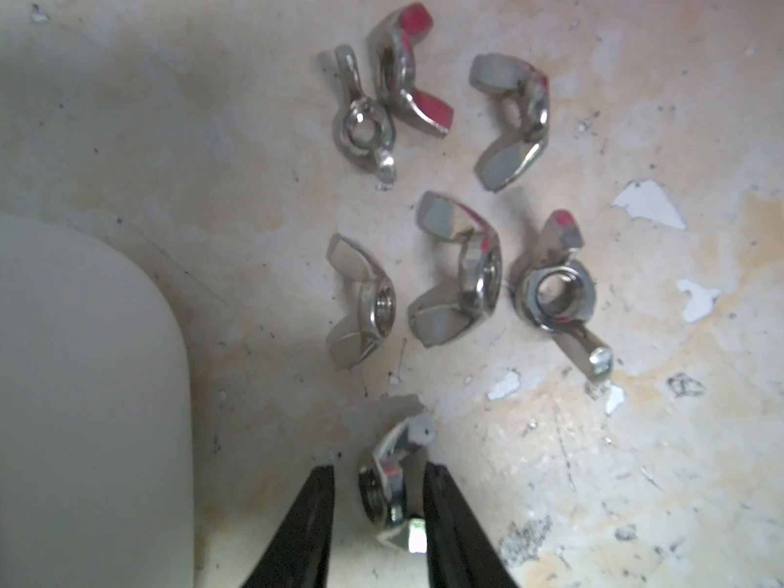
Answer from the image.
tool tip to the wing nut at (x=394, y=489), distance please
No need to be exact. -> about 0.01m
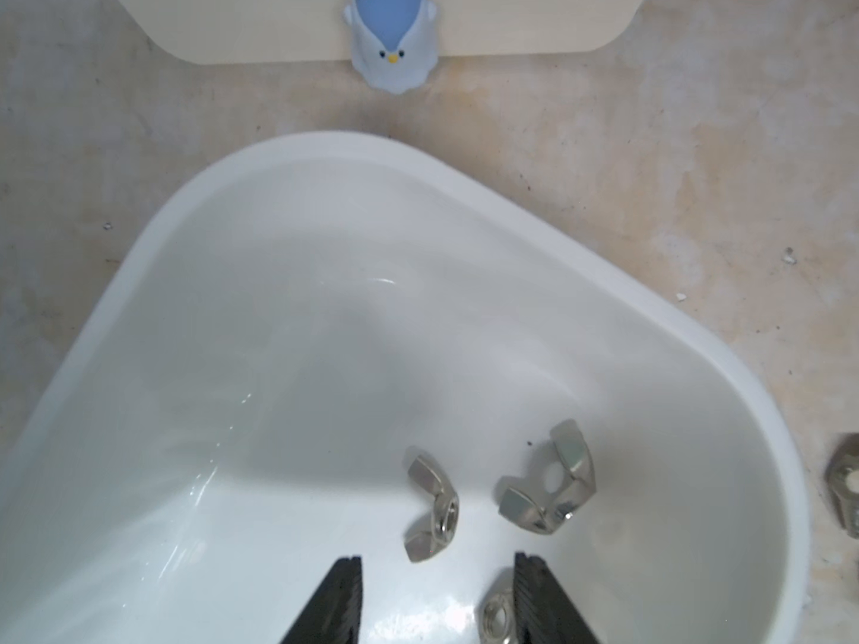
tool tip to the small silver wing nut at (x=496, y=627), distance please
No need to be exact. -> about 0.07m
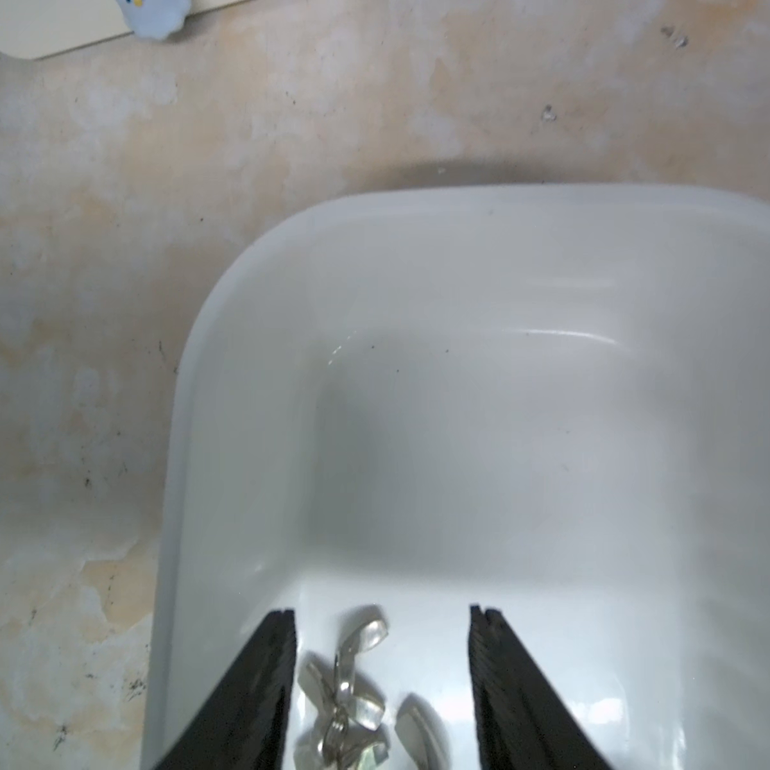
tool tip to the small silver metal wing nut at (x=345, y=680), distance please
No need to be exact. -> about 0.08m
